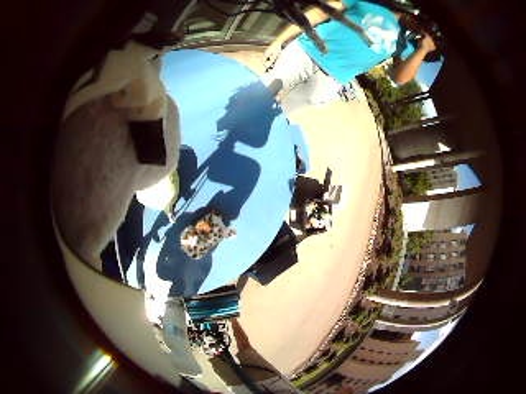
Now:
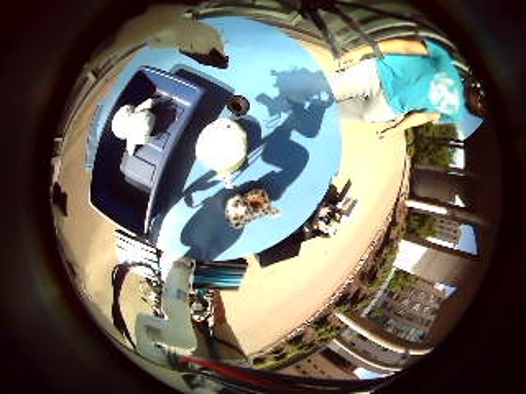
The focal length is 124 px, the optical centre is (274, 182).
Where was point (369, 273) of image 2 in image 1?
[382, 248]
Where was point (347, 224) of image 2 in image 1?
[341, 211]
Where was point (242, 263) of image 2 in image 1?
[229, 290]
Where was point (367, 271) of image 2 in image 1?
[380, 247]
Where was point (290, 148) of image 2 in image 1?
[233, 162]
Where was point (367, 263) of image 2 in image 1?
[377, 239]
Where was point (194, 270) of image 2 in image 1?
[186, 306]
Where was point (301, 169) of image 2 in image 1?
[255, 180]
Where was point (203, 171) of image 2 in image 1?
[155, 212]
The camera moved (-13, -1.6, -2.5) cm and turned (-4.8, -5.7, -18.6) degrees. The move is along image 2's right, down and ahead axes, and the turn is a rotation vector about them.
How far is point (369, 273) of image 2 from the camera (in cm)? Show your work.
Same point in image 1: (382, 248)
Lens distortion: too large to triangulate
Depth ≈ 365.7 cm
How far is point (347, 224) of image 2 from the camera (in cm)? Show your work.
Same point in image 1: (341, 211)
Lens distortion: too large to triangulate
Depth ≈ 236.5 cm
